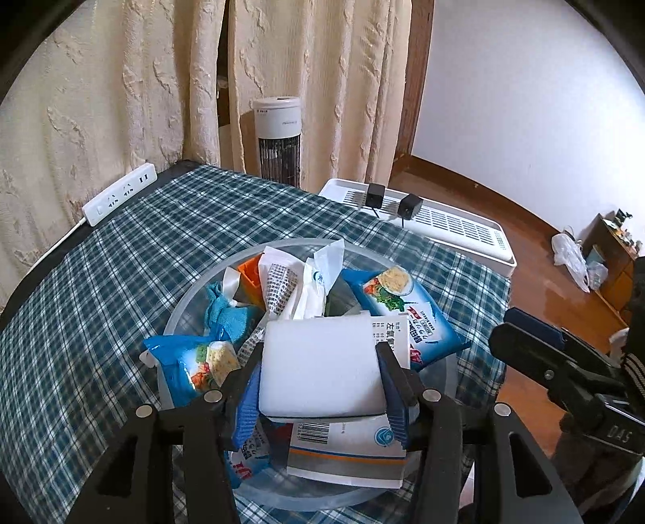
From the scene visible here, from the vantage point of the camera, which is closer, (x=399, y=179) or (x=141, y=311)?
(x=141, y=311)

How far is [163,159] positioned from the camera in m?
0.429

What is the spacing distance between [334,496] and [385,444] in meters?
0.047

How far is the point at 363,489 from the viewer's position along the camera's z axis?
0.106m

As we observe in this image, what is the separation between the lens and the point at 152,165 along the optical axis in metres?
0.395

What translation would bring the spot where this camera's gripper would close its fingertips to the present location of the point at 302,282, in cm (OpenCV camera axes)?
(-1.5, -3.5, 3.9)

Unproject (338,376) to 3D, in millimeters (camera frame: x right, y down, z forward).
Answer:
(5, 38, 97)

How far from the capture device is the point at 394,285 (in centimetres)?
18.5

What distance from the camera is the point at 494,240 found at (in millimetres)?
545

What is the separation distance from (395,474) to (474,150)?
2.590m

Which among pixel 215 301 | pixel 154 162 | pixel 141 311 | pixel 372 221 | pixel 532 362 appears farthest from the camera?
pixel 154 162

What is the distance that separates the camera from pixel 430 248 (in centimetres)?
29.2

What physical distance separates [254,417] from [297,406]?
18mm

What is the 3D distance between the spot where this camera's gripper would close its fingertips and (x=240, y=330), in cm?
7.2

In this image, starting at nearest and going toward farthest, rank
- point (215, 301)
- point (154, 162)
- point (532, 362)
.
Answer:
point (532, 362), point (215, 301), point (154, 162)

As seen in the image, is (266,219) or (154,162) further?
(154,162)

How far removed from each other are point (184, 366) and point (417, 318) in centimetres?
15.0

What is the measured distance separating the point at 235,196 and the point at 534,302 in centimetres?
180.3

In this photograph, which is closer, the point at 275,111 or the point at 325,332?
the point at 325,332

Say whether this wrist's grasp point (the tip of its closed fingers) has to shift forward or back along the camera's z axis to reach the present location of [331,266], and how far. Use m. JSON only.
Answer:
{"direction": "forward", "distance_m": 0.066}

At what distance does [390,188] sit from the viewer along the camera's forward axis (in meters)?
1.962

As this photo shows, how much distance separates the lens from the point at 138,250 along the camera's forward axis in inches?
10.72

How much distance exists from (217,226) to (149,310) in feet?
0.469

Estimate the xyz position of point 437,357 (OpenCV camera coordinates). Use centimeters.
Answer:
(7.5, 4.9, 14.8)

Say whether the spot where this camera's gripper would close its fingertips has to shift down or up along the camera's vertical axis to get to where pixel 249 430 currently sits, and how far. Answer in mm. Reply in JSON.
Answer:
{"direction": "down", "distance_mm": 19}

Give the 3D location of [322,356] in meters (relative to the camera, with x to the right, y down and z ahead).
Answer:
(-0.001, 0.031, 0.101)

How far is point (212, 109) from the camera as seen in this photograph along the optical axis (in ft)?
1.300
